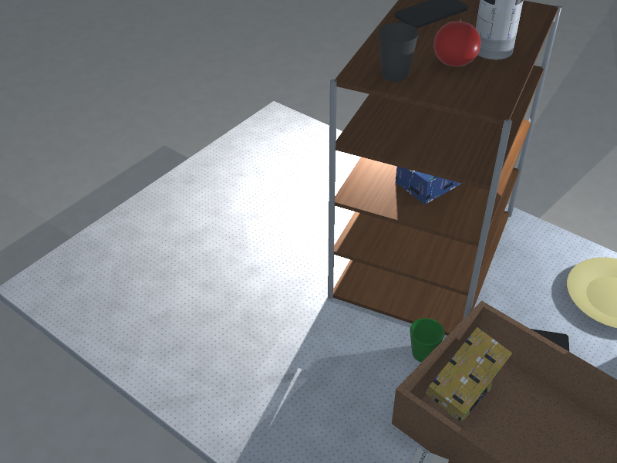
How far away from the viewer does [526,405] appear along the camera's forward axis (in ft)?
4.89

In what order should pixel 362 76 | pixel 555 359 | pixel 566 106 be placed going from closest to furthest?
pixel 362 76 < pixel 555 359 < pixel 566 106

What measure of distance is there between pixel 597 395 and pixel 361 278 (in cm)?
58.0

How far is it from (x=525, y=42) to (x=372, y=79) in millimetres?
332

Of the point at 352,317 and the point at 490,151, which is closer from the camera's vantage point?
the point at 490,151

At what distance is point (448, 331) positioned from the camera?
1626 mm

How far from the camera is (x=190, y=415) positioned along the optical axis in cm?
148.6

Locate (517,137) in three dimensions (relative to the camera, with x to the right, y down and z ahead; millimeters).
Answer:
(479, -215, 1670)

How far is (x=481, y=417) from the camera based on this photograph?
147.1 cm

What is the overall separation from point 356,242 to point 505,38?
54.3 centimetres

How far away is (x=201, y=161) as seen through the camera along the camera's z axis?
210.4cm

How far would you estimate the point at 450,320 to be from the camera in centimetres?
164.8

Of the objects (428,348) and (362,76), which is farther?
(428,348)

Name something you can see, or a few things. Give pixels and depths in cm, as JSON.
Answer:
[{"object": "cup", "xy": [396, 51], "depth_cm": 126.4}, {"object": "phone", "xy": [429, 11], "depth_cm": 149.2}]

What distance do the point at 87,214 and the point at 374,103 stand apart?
80.01 inches

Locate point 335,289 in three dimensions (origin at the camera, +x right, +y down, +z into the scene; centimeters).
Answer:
(6.3, 13.8, 172.1)

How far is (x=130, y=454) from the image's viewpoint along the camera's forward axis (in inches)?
92.57

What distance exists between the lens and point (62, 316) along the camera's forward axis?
168.3 centimetres
